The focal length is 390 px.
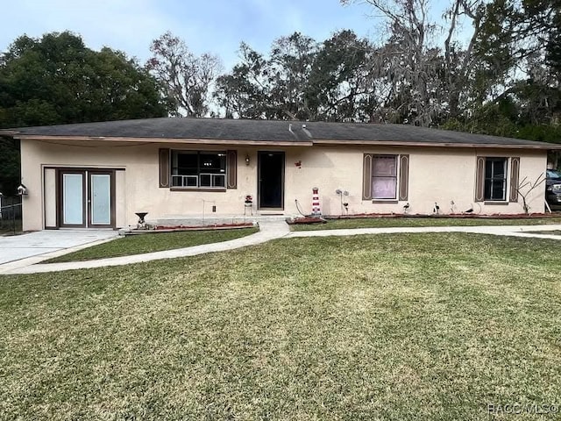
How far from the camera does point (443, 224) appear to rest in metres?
9.50

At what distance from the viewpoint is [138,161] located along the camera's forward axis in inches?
449

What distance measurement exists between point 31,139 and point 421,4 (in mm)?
23536

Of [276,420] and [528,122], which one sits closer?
[276,420]

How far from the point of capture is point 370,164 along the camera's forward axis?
39.7 feet

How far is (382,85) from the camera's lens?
89.7 ft

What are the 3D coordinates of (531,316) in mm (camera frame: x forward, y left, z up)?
(3629, -2320, -976)

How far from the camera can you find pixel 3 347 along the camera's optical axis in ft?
10.5

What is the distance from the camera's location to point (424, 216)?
1181 cm

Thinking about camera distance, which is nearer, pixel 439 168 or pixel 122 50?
pixel 439 168

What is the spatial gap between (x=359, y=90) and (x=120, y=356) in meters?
30.3

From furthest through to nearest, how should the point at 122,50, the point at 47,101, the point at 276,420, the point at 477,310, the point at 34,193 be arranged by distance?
the point at 122,50 → the point at 47,101 → the point at 34,193 → the point at 477,310 → the point at 276,420

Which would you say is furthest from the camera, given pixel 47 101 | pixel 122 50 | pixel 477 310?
pixel 122 50

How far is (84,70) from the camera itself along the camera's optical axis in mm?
23141

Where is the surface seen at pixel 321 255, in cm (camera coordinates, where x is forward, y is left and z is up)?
(622, -65, -71)

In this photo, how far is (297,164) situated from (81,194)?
638 cm

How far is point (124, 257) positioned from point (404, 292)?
4.63 metres

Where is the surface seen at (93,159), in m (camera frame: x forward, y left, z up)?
(11.32, 5.39, 1.48)

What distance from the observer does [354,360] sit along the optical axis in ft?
9.55

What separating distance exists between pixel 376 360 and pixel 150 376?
64.1 inches

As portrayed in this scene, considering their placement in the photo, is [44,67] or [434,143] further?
[44,67]

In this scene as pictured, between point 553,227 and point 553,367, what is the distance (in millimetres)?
7819

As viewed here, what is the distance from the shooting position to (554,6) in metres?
18.5
